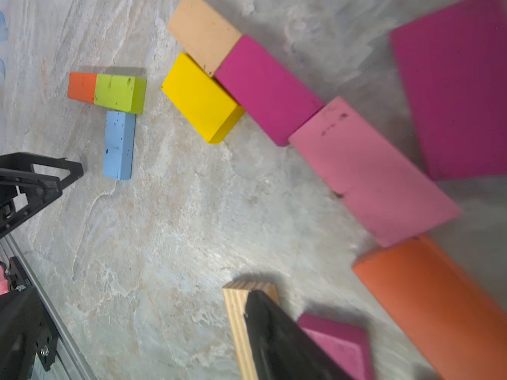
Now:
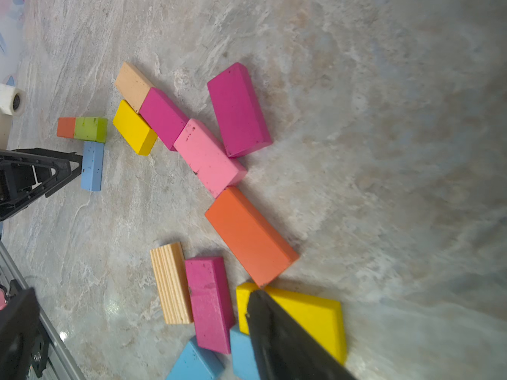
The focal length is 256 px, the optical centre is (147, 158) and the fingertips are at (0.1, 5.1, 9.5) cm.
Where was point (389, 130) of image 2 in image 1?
out of view
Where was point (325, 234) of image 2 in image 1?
out of view
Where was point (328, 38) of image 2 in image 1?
out of view
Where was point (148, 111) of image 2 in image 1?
[235, 76]
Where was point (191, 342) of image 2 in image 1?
out of view
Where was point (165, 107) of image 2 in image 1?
[277, 71]
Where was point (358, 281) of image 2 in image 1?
out of view
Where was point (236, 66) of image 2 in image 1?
[488, 0]
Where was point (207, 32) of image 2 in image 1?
out of view
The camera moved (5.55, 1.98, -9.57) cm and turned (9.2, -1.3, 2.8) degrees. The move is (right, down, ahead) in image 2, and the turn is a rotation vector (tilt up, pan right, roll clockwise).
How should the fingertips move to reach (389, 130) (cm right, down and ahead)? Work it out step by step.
Same point in image 1: out of view, so can't triangulate
Depth by eye ~ 14.0 cm
Right of the camera ~ 13.4 cm
Down from the camera ~ -1.5 cm
From the fingertips = (right, down, depth) - fingertips = (13.4, -1.5, 14.0) - (0.1, 5.1, 9.5) = (13.3, -6.6, 4.5) cm
Would closing now pinch that exact spot? no
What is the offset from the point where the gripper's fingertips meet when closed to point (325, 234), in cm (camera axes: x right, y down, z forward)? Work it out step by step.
Same point in image 1: out of view, so can't triangulate
Depth by eye ~ 15.6 cm
Right of the camera ~ 11.0 cm
Down from the camera ~ 4.3 cm
From the fingertips = (right, down, depth) - fingertips = (11.0, 4.3, 15.6) - (0.1, 5.1, 9.5) = (10.9, -0.8, 6.1) cm
Would closing now pinch that exact spot? no
